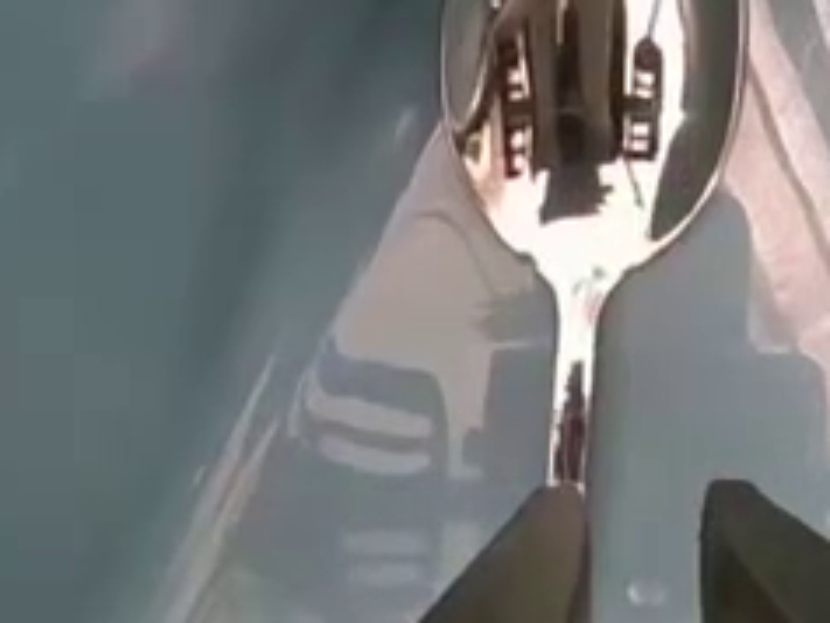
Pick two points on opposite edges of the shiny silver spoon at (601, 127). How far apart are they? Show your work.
Real size ≈ 3.1 cm
Opposite edges: (450, 127), (730, 127)
Size in the image = 730 - 450 = 280 px
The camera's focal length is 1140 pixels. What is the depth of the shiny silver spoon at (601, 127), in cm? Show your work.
Distance = focal length · real size / size in the image = 1140 · 3.1 / 280 = 12.6 cm
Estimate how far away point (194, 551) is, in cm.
14.9
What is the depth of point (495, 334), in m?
0.144
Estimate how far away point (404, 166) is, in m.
0.143
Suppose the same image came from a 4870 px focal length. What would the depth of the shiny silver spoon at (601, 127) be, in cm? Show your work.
Distance = focal length · real size / size in the image = 4870 · 3.1 / 280 = 53.9 cm
